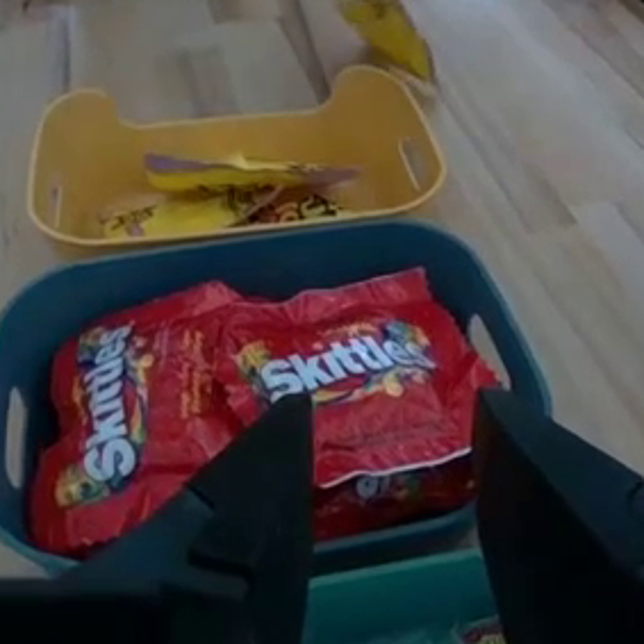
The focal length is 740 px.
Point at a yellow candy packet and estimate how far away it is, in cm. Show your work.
Position in the image: (203, 210)
Edges: (100, 220), (264, 205)
Apparent size = √((264 − 100)² + (220 − 205)²) = 165 px
Real size ≈ 7.3 cm
Distance from the camera = focal length × real size ÷ apparent size = 740 × 7.3 ÷ 165 = 32.7 cm
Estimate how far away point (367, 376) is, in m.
0.21
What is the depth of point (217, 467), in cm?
8.0
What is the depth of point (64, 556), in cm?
19.3
